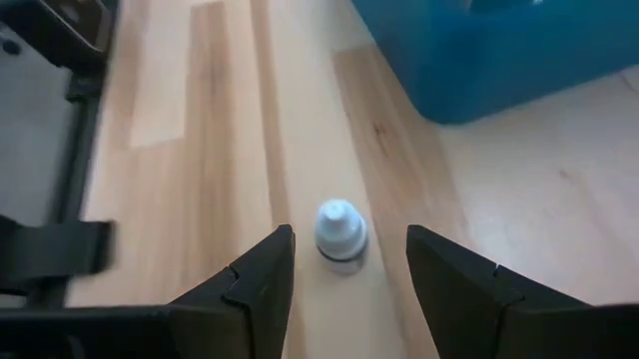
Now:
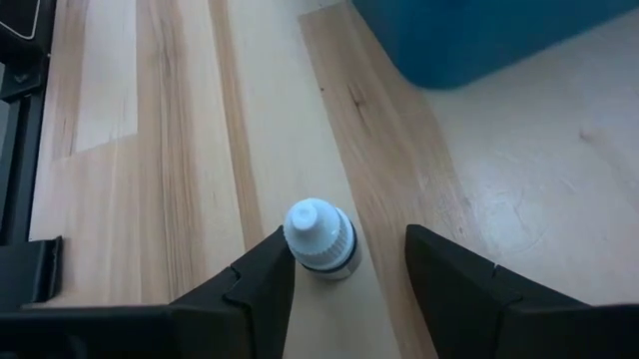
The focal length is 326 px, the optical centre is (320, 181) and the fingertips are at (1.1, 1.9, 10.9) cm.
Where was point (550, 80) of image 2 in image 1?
[540, 125]
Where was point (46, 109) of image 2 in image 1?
[103, 110]
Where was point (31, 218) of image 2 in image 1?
[86, 202]
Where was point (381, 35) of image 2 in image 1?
[401, 75]
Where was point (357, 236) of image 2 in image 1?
[369, 237]
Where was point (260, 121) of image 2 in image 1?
[293, 139]
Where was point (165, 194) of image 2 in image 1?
[205, 194]
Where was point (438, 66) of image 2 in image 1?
[448, 105]
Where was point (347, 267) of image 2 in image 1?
[357, 263]
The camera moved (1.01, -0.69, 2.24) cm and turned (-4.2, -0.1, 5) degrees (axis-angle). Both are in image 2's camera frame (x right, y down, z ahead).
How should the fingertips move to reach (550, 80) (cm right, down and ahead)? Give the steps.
Same point in image 1: (540, 125)
Lens distortion: small
Corrected for the turn = (540, 125) rotated by (4.2, 0.1, -5) degrees = (538, 80)
Parallax in x = 538 − 550 = -12 px
Pixels from centre = 538 − 320 = 218 px
Depth = (focal length × move right − pixels from centre × move ahead) / parallax = (326 × 1.01 − 218 × 2.24) / (-12) = (329.26 − 488.32) / (-12) = -159.06 / (-12) = 13.3 cm
Right of the camera ≈ 9.6 cm
Down from the camera ≈ -4.2 cm
Offset = (right, down, depth) − fingertips = (9.6, -4.2, 13.3) − (1.1, 1.9, 10.9) = (8.5, -6.1, 2.4) cm
Would the fingertips close on that exact spot? no
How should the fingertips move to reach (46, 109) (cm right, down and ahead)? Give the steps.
Same point in image 1: (103, 110)
Lens distortion: small
Corrected for the turn = (103, 110) rotated by (4.2, 0.1, -5) degrees = (94, 104)
Parallax in x = 94 − 46 = 48 px
Pixels from centre = 94 − 320 = -226 px
Depth = (focal length × move right − pixels from centre × move ahead) / parallax = (326 × 1.01 − (-226) × 2.24) / 48 = (329.26 − (-506.24)) / 48 = 835.5 / 48 = 17.4 cm
Right of the camera ≈ -14.8 cm
Down from the camera ≈ -3.9 cm
Offset = (right, down, depth) − fingertips = (-14.8, -3.9, 17.4) − (1.1, 1.9, 10.9) = (-15.9, -5.8, 6.5) cm
Would the fingertips close on that exact spot? no
